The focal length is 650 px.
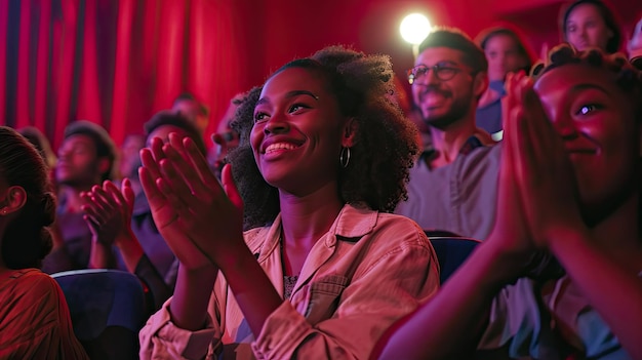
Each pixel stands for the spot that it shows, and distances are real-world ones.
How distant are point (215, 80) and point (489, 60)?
150 cm

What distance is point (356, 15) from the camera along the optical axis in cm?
280

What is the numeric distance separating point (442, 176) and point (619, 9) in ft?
2.77

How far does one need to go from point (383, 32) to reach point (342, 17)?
0.21 meters

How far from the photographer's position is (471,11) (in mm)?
2682

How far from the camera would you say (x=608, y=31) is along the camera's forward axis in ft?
6.84

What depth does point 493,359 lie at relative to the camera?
964 mm

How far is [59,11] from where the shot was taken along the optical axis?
3.28 m

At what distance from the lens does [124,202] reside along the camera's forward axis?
2041mm

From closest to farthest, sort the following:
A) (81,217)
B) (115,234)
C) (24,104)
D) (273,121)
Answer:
(273,121) → (115,234) → (81,217) → (24,104)

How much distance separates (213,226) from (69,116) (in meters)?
2.57

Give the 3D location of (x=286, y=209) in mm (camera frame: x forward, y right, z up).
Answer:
(1315, -70, -60)

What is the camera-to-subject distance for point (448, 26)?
8.89 ft

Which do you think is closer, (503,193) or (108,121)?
(503,193)

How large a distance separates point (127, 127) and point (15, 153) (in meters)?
1.74

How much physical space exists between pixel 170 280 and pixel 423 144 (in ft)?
3.31

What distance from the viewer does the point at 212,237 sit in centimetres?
97

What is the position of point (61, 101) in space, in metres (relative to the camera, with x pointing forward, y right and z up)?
(3.26, -1.31, 0.40)

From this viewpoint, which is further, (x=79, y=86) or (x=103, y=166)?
(x=79, y=86)

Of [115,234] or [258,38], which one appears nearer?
[115,234]

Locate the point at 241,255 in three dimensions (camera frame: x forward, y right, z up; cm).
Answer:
(99, -12, -12)

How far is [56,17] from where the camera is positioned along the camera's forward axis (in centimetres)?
328

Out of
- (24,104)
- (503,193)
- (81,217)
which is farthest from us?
(24,104)
